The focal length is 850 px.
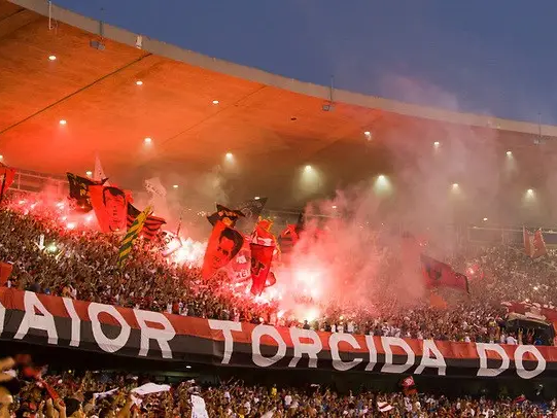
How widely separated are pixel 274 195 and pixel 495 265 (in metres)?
10.8

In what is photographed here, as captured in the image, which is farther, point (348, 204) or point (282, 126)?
point (348, 204)

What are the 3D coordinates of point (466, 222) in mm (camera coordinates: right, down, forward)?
(9362, 691, 41952)

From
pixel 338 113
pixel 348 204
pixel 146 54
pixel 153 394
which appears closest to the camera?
pixel 153 394

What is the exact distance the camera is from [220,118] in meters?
29.5

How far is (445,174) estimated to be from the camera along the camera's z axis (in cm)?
3650

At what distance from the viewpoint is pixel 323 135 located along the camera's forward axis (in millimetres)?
31538

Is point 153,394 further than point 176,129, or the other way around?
point 176,129

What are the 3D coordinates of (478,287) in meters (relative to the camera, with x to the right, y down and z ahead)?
(8.60, 3.40, 36.33)

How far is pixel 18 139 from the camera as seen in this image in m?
30.5

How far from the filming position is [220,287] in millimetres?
28450

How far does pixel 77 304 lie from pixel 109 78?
837cm

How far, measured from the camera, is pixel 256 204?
34.5 metres

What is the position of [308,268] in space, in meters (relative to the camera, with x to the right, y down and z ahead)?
(1.26, 2.49, 35.87)

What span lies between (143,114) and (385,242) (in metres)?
13.6

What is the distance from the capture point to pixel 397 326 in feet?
91.8

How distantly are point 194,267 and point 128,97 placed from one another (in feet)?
20.7

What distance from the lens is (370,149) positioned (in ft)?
109

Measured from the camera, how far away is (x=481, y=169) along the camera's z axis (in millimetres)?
36510

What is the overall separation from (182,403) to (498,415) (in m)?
12.2

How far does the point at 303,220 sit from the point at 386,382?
12.7 metres

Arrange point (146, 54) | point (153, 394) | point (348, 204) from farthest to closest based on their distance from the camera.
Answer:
point (348, 204), point (146, 54), point (153, 394)

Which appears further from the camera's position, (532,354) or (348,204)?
(348,204)
